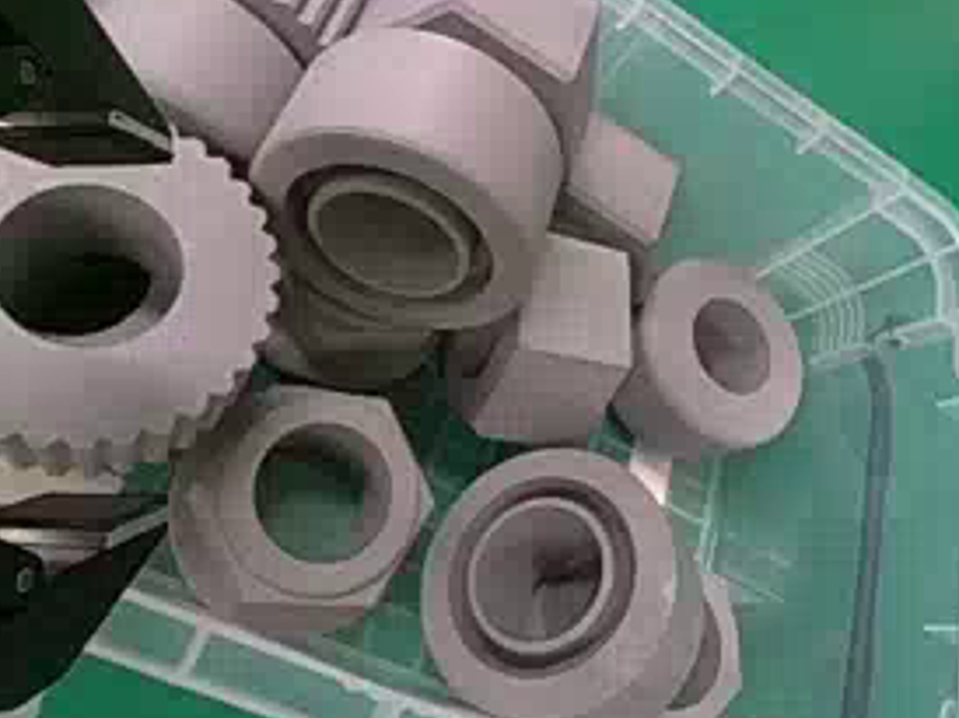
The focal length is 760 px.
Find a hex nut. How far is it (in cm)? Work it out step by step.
Pixel: (397, 488)
Endpoints: (295, 387), (295, 628)
Size in pixels = 628 - 387 = 241 px
Actual size ≈ 8.5 cm
Depth = focal length · actual size / size in pixels = 760 · 8.5 / 241 = 26.8 cm
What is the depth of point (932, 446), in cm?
31.0
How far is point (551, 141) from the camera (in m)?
0.257
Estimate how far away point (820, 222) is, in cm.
36.1
